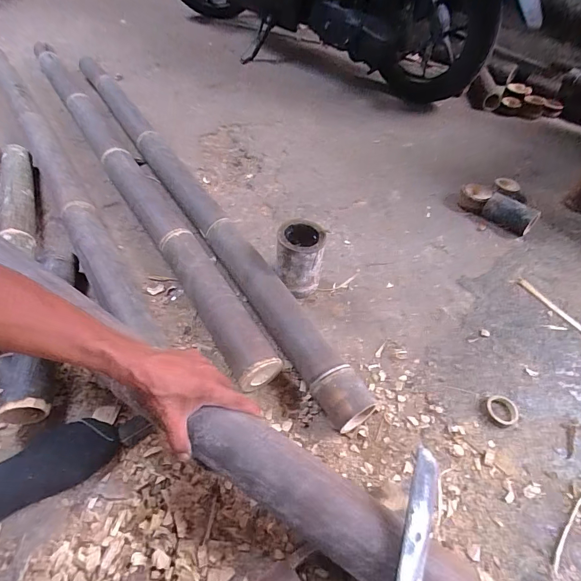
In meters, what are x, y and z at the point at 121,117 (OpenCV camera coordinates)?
(-0.558, -0.571, 1.191)

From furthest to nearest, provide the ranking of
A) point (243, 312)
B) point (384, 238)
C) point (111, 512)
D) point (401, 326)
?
point (384, 238) → point (401, 326) → point (243, 312) → point (111, 512)

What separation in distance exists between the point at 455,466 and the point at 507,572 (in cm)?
13.8

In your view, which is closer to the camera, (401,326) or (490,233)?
(401,326)

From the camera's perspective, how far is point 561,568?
0.496m

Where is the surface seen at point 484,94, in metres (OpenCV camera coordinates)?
(0.770, -0.777, 1.431)

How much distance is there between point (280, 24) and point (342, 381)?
178.4 cm

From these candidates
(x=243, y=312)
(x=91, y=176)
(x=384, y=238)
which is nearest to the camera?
(x=243, y=312)

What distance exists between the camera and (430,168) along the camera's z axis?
1164 mm

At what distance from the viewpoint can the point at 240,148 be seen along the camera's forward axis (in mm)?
1215

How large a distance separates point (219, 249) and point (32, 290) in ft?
1.476

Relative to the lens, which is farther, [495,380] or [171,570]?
[495,380]

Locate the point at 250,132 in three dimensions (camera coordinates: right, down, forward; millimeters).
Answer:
(-146, -578, 1314)

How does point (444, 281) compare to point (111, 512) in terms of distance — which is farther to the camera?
point (444, 281)

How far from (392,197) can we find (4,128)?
128.2 cm

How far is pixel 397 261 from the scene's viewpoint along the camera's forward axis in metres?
0.897

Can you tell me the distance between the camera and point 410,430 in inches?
24.35

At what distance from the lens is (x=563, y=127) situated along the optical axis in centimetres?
123.4

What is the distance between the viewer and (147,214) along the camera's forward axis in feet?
2.862

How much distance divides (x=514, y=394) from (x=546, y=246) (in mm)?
488

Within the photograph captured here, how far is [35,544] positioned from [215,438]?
30.0 centimetres

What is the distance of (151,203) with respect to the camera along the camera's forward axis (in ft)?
2.865

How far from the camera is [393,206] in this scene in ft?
3.365
